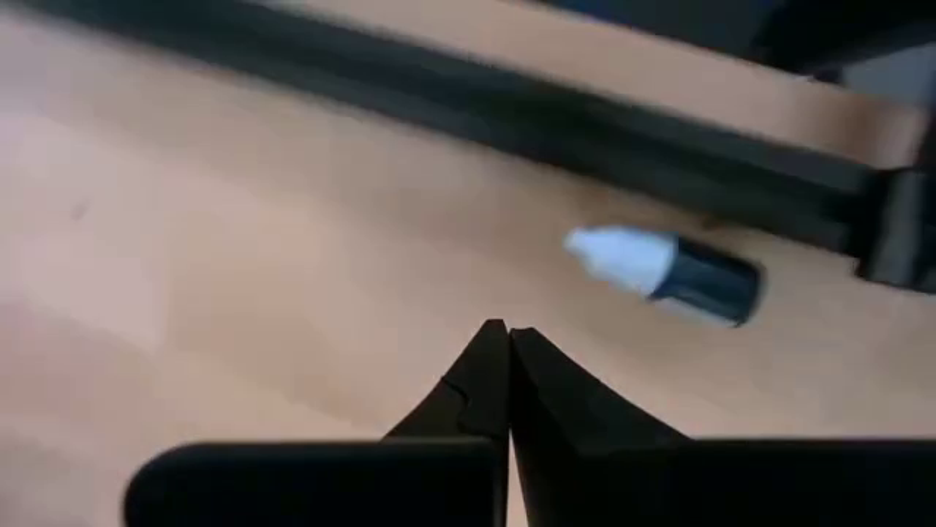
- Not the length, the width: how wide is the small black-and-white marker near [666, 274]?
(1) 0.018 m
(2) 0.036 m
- (1) 0.018 m
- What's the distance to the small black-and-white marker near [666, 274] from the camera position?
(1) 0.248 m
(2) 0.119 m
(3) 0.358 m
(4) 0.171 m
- (2) 0.119 m
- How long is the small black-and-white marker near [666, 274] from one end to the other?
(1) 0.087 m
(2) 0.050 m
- (2) 0.050 m
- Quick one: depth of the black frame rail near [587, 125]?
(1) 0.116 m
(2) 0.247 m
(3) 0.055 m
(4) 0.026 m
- (1) 0.116 m
